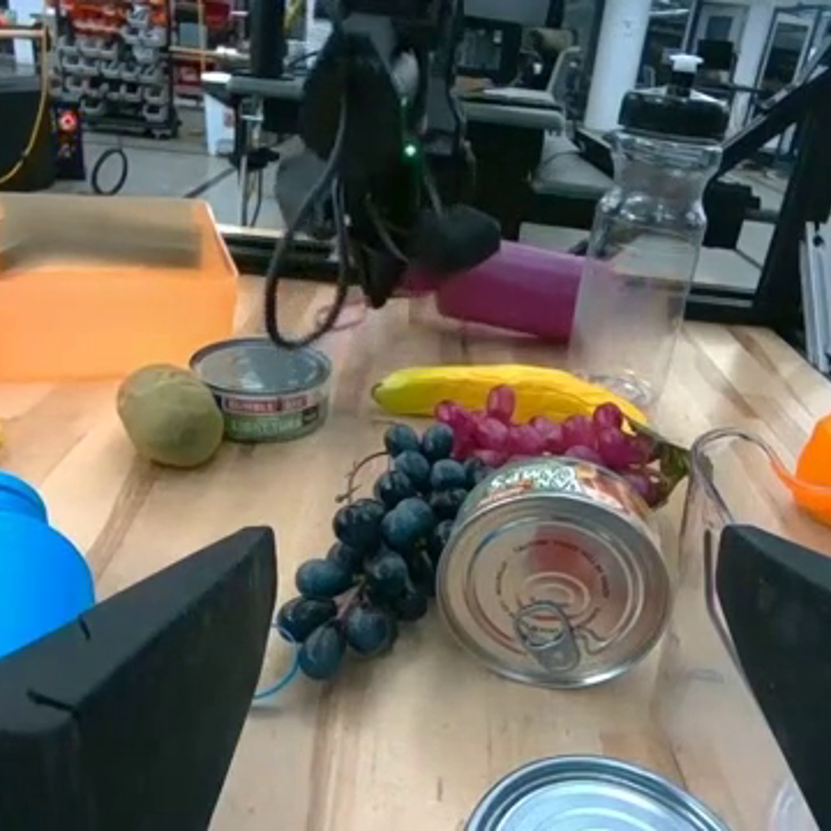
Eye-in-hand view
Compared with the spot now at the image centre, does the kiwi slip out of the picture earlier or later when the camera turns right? earlier
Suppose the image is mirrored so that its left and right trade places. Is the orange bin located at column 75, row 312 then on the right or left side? right
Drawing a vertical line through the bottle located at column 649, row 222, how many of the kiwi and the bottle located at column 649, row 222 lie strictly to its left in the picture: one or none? one
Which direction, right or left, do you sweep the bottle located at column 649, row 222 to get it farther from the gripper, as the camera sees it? right
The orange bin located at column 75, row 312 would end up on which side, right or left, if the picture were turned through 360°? left
